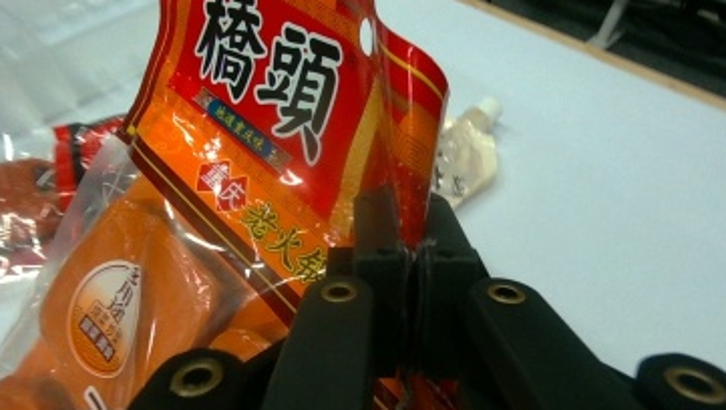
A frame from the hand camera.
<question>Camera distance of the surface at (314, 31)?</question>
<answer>Close to 122 millimeters.</answer>
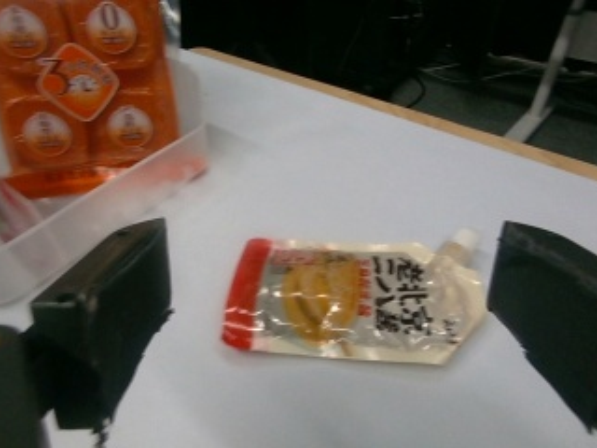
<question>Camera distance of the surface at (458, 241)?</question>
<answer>Close to 277 millimeters.</answer>
